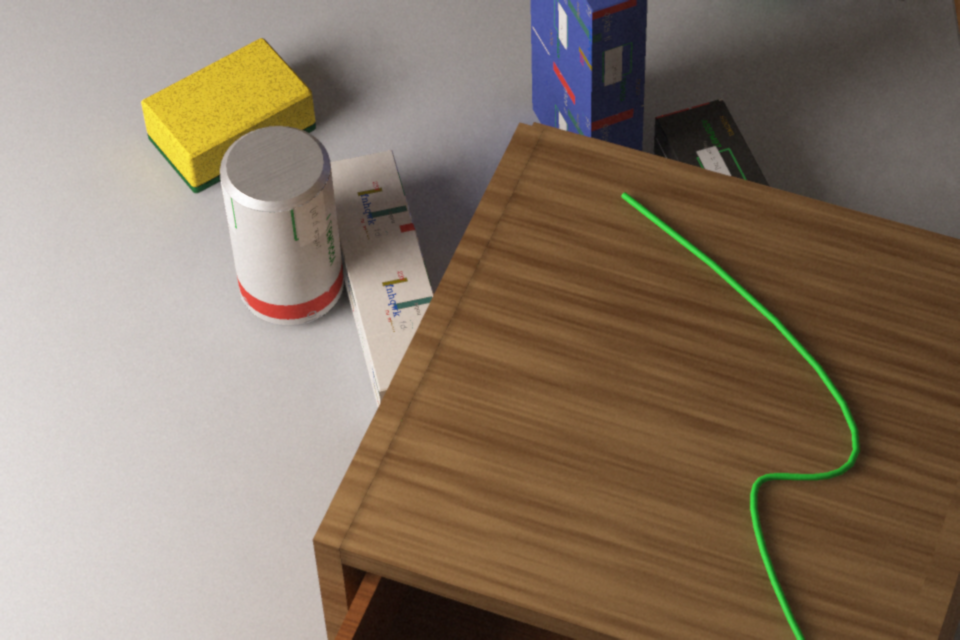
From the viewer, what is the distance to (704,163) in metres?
1.65

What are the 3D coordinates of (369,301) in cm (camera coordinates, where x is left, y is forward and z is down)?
(6.8, 158.6, -1.1)

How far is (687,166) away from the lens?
1.44 meters

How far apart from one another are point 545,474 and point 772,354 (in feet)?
0.46

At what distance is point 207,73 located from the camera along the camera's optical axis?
66.89 inches

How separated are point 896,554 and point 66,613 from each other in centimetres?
50.0

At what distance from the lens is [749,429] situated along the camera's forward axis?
4.368 feet

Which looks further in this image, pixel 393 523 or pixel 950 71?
pixel 950 71

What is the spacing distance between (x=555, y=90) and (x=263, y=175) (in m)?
0.22

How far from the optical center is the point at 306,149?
60.96 inches

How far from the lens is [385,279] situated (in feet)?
5.24

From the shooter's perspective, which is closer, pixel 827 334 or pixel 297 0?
pixel 827 334

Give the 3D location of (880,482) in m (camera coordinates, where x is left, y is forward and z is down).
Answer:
(-0.202, 1.310, 0.082)

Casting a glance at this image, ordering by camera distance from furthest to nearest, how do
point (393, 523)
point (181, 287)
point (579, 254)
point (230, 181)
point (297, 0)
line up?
point (297, 0) > point (181, 287) > point (230, 181) > point (579, 254) > point (393, 523)

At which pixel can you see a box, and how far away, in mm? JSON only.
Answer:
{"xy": [380, 261], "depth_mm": 1604}

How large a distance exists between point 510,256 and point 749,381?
5.91 inches

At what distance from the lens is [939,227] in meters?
1.66

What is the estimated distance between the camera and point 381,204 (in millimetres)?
1631
